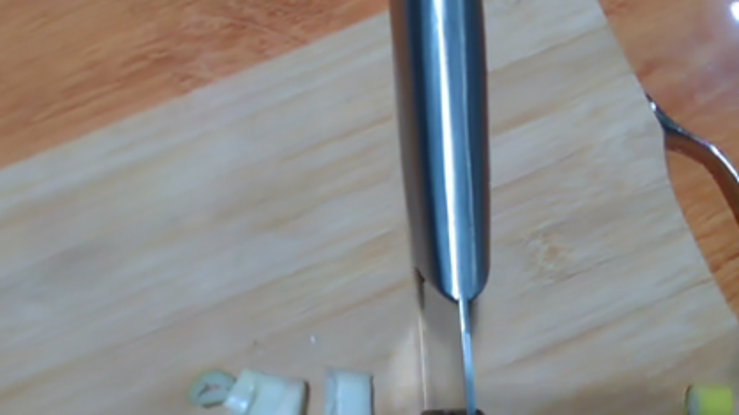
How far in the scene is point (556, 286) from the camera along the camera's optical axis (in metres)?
0.274

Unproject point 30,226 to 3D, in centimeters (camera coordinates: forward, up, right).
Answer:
(27.0, -0.7, -11.7)

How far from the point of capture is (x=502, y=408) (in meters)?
0.266

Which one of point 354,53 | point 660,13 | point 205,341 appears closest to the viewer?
point 205,341

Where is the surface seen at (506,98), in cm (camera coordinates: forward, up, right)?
(28.6, 3.8, 4.8)

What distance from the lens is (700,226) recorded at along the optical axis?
0.973 ft

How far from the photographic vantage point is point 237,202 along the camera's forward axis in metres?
0.275

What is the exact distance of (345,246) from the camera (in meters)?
0.273

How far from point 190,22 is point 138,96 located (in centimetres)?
3.4

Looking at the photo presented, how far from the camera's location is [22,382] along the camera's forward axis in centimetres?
26.0

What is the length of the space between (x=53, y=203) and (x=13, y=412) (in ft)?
0.235

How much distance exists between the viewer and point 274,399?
250mm

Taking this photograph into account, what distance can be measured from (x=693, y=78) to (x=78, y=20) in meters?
0.231

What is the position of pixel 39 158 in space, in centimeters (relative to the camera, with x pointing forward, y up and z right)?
(27.5, 1.7, -11.5)

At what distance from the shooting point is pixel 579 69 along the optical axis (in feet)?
0.946

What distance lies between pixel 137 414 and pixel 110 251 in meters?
0.056

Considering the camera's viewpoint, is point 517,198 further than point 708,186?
No

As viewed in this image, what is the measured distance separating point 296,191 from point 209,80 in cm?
6.0

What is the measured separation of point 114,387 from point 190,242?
0.055 meters

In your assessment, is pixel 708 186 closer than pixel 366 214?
No

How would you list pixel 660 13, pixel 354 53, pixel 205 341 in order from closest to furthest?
pixel 205 341, pixel 354 53, pixel 660 13

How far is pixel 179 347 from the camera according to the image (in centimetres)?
26.4

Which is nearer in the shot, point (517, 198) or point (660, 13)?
point (517, 198)
